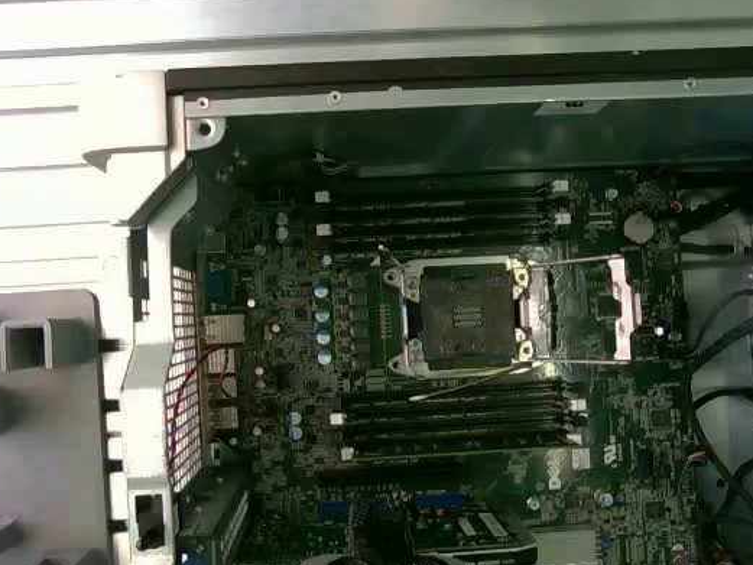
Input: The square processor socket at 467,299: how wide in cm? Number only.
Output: 6.0
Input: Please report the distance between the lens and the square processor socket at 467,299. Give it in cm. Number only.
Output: 36.2
